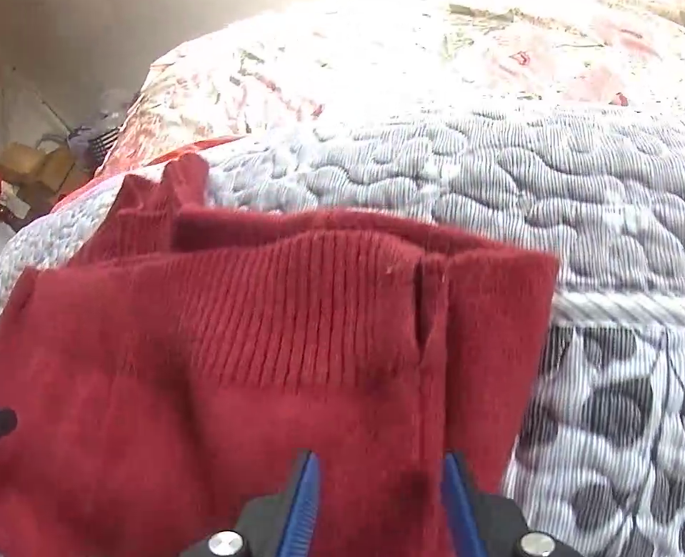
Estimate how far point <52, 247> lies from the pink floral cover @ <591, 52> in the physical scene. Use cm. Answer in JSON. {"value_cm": 87.1}
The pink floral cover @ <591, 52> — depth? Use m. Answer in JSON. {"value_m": 0.611}
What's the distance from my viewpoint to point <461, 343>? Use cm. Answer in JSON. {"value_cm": 15.4}
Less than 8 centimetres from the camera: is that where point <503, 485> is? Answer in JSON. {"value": false}
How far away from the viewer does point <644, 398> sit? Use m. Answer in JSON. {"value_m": 0.129}
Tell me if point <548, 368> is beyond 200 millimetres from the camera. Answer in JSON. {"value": false}
